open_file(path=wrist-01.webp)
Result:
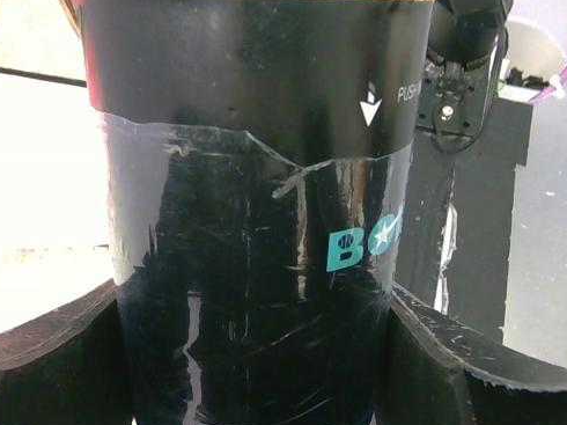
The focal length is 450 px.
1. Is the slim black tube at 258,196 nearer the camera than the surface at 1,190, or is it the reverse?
The slim black tube at 258,196.
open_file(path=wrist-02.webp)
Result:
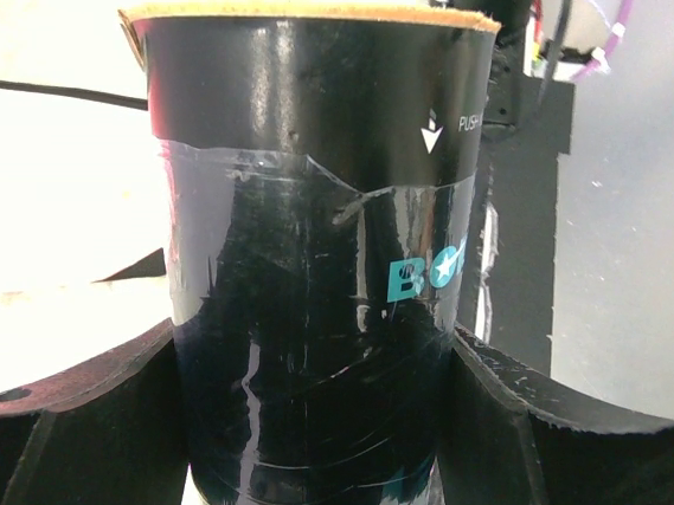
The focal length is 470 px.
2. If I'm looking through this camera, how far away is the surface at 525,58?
About 39.3 centimeters.
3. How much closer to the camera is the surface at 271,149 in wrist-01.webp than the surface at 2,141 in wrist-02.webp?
28.4 centimeters.
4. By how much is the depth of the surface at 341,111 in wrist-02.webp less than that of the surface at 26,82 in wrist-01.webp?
35.8 centimeters.
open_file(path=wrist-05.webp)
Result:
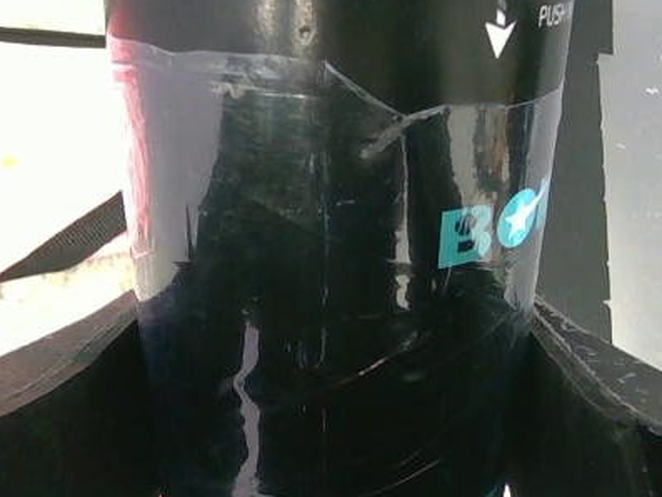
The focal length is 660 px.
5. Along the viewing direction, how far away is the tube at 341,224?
About 7.5 centimeters.
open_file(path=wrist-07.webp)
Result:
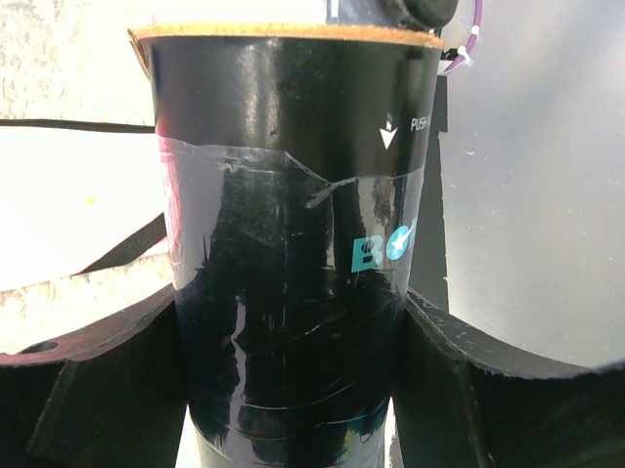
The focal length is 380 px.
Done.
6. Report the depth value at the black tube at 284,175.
About 6.8 centimeters.
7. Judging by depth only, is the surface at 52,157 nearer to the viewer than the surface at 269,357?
No.
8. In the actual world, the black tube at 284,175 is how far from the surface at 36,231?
About 37.7 centimeters.
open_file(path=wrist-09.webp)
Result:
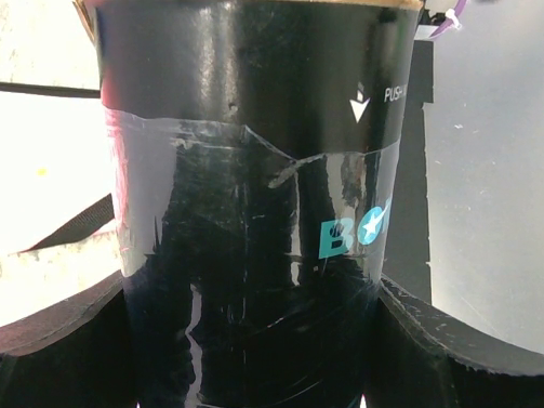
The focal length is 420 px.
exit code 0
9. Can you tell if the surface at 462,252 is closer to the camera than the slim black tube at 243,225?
No.
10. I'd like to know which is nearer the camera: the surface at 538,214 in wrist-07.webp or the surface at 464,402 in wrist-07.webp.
The surface at 464,402 in wrist-07.webp.
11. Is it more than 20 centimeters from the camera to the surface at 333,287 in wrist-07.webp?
No.
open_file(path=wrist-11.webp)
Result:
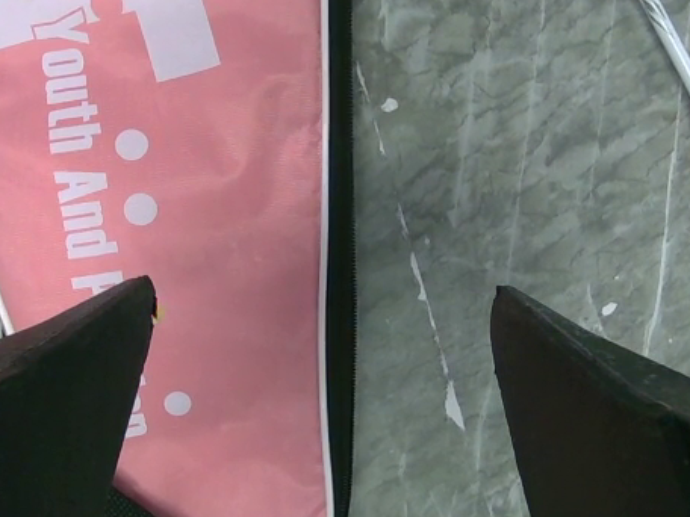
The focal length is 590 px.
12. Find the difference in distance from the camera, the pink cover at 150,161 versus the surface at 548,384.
About 11.2 centimeters.
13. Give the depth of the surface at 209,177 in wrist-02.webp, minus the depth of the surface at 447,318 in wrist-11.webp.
-19.7 centimeters.
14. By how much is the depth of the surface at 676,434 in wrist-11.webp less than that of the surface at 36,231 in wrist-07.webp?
28.2 centimeters.
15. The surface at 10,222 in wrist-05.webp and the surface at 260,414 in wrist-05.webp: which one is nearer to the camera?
The surface at 260,414 in wrist-05.webp.
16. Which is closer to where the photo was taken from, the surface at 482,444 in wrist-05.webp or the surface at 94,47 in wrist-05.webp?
The surface at 482,444 in wrist-05.webp.
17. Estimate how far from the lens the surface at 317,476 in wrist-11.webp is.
About 24.7 centimeters.
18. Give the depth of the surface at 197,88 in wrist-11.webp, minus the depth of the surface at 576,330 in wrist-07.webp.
-11.3 centimeters.
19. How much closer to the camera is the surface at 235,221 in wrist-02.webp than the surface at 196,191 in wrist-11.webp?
15.1 centimeters.
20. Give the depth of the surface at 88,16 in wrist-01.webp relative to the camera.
About 7.1 centimeters.
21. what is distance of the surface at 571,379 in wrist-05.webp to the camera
About 9.1 centimeters.
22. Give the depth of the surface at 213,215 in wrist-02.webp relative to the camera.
About 7.5 centimeters.
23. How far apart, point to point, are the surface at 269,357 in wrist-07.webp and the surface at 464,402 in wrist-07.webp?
About 4.0 centimeters.
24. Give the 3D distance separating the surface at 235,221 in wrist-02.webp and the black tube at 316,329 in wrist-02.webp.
About 2.3 centimeters.
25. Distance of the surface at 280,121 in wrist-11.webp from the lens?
About 22.5 centimeters.
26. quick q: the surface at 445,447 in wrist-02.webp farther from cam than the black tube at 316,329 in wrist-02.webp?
Yes.
